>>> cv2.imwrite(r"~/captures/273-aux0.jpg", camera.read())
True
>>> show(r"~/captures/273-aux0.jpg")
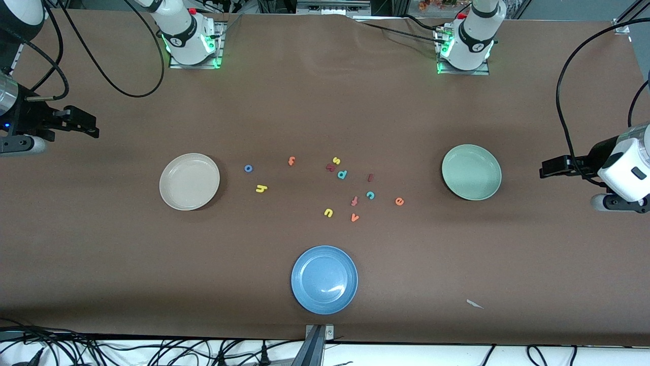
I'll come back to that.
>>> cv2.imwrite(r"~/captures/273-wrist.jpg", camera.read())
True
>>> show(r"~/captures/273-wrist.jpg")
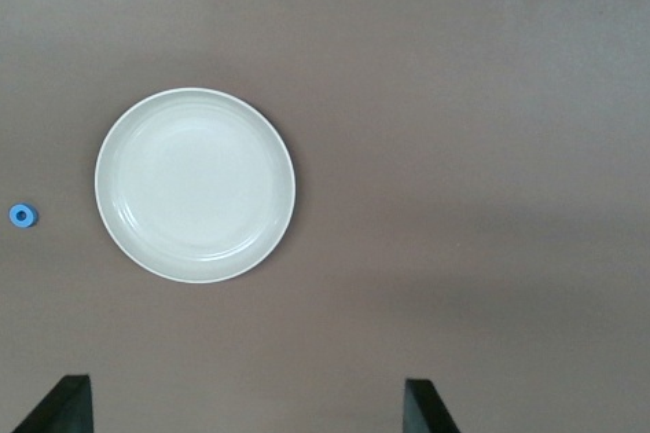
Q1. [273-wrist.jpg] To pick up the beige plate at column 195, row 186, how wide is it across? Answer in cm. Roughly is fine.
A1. 20 cm.

